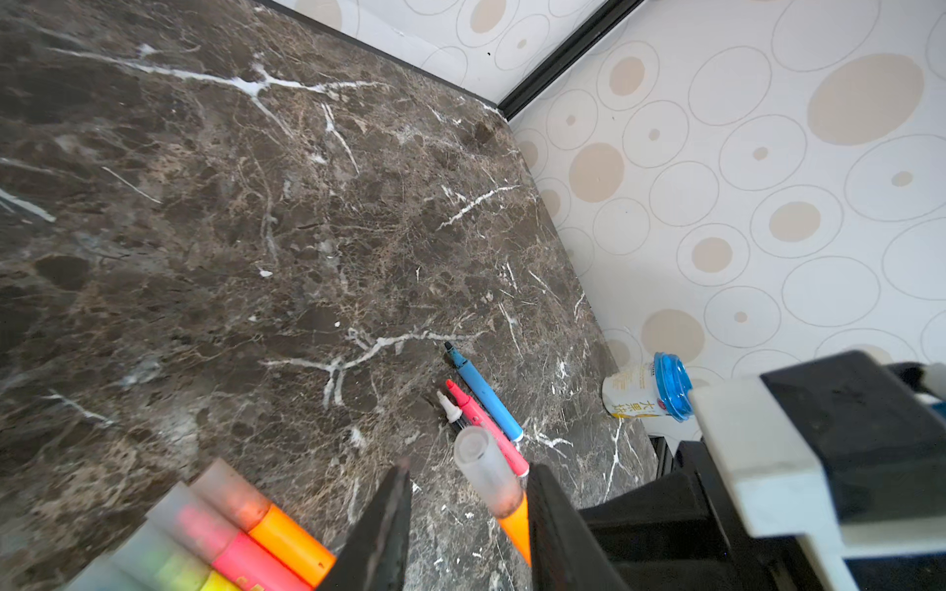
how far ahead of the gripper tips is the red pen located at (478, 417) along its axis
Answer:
0.160 m.
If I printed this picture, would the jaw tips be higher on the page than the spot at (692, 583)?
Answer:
Yes.
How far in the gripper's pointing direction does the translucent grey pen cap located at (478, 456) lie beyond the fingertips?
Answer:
0.017 m.
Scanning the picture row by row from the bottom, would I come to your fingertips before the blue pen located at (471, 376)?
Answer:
Yes.
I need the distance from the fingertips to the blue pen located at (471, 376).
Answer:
0.222 m.
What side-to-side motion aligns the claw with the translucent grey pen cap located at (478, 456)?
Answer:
0.003 m right.
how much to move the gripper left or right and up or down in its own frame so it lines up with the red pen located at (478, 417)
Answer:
0.009 m right / 0.141 m down.
